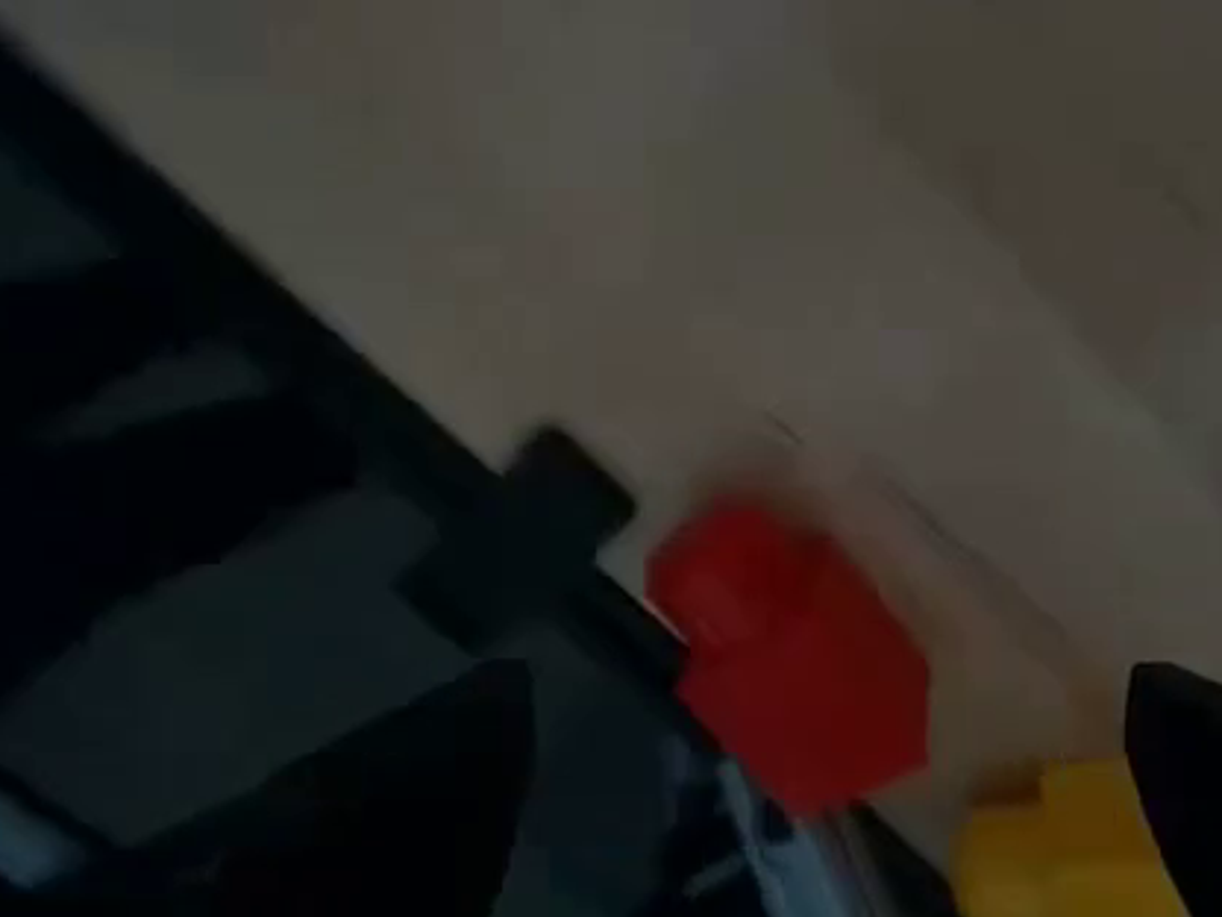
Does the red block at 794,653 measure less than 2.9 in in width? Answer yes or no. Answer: Yes.
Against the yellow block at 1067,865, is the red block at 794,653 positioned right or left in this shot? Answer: left
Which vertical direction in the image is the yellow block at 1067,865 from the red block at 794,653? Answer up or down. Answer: down
